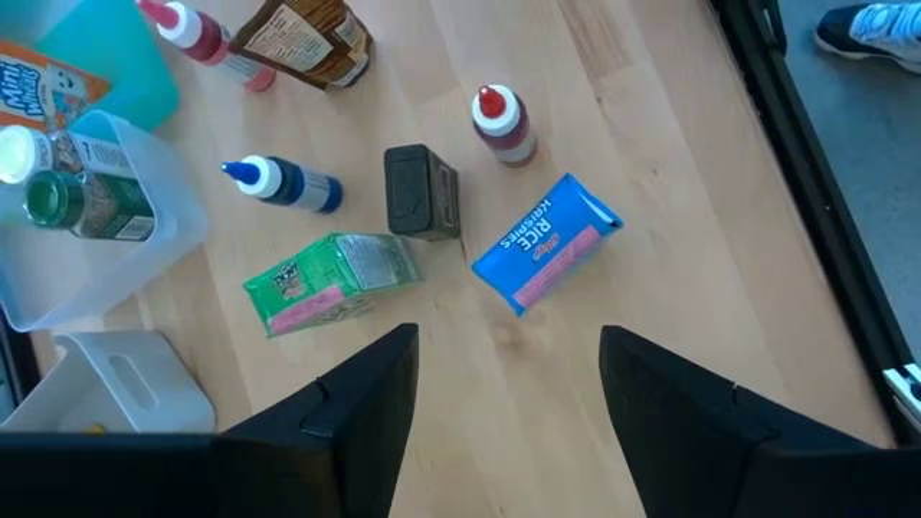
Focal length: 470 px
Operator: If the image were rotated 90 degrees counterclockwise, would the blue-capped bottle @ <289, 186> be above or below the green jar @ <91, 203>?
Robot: above
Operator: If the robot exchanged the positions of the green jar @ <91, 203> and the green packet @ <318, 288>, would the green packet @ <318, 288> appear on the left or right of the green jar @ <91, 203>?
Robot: left
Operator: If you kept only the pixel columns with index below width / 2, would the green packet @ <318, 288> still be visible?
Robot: yes
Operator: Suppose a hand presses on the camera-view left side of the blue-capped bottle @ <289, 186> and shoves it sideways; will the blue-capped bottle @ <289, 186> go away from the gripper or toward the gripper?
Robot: toward the gripper
